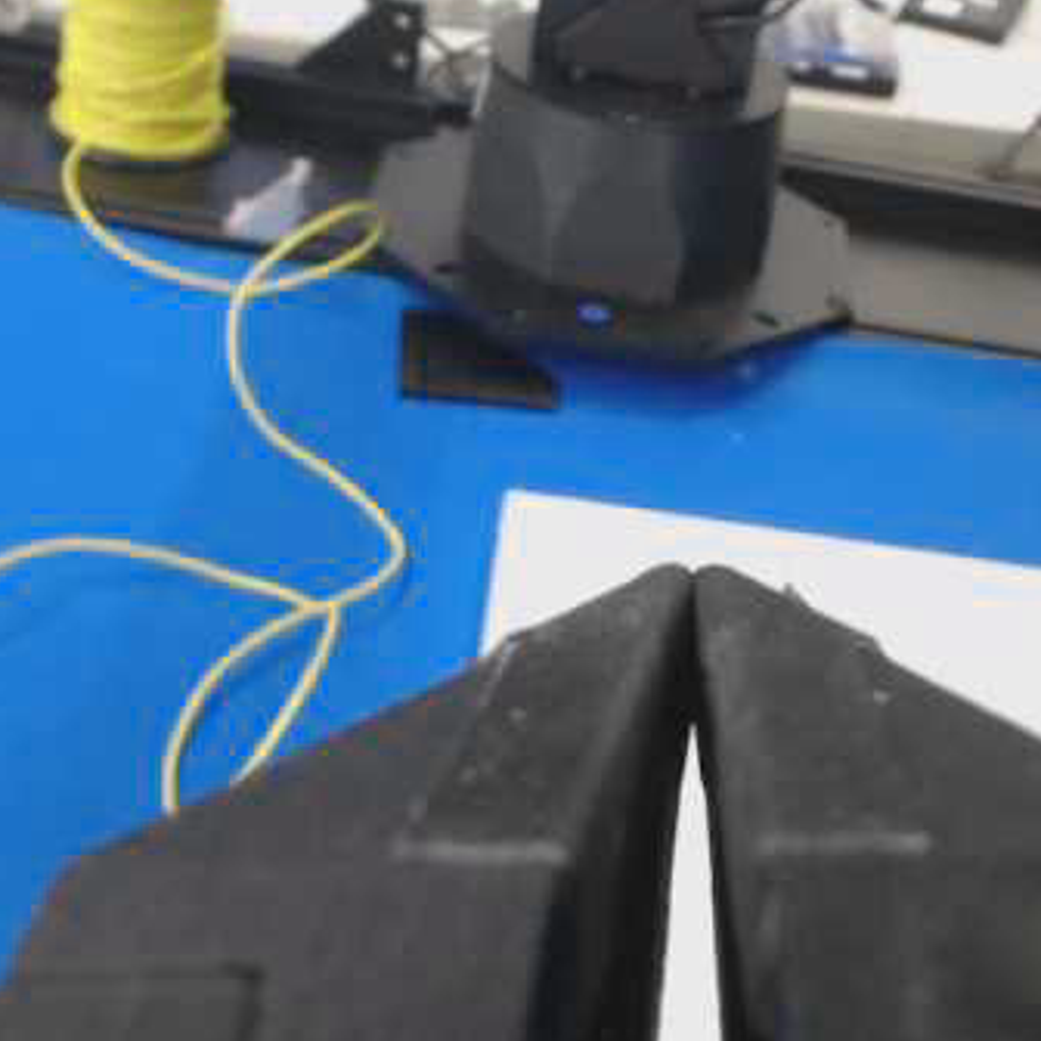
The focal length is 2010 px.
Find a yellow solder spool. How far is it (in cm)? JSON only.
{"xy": [147, 41], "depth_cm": 78.8}
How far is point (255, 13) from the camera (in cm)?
103.3
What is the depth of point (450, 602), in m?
0.592
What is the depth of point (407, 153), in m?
0.786
